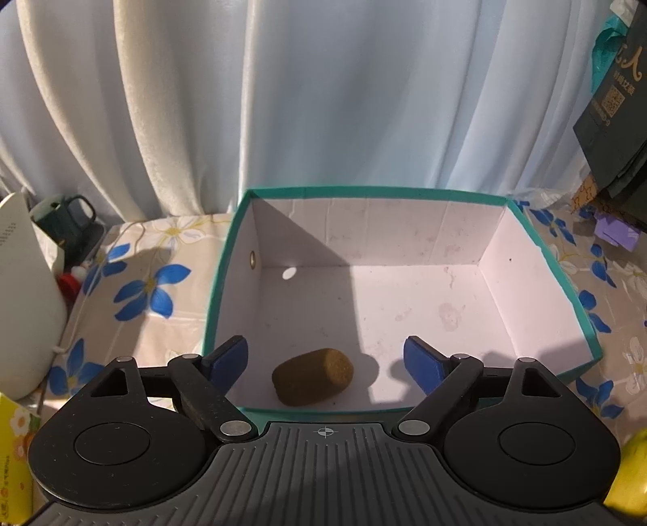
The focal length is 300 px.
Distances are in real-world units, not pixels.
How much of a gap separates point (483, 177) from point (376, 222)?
0.293 m

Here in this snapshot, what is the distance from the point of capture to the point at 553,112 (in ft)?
1.160

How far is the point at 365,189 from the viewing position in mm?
281

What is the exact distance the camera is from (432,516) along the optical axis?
0.036 meters

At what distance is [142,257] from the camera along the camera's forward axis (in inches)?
14.08

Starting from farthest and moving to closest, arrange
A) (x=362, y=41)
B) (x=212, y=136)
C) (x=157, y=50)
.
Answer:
(x=212, y=136)
(x=362, y=41)
(x=157, y=50)

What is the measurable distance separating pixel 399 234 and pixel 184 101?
29.0 cm

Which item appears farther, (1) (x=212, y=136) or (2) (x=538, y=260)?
(1) (x=212, y=136)

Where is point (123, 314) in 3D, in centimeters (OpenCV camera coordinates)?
(-23.4, 5.6, 29.4)

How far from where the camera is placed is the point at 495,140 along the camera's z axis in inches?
15.93

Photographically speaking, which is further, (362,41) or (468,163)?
(468,163)

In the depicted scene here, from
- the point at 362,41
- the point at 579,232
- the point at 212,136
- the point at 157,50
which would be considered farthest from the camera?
the point at 579,232

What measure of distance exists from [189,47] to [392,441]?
0.368 m

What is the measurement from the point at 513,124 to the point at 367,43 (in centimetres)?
27.3

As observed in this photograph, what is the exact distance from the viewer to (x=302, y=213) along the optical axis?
29.7cm

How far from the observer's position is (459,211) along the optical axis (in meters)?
0.298

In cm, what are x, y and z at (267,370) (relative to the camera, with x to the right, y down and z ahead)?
(-5.1, 9.3, 26.0)

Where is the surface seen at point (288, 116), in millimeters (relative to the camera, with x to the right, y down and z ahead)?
(-43, -182, 333)

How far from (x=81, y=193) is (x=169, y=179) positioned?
186 mm

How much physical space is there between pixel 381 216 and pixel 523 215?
155 mm

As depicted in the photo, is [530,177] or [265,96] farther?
[530,177]

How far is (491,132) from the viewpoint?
1.295ft

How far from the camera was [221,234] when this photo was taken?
39.0 centimetres
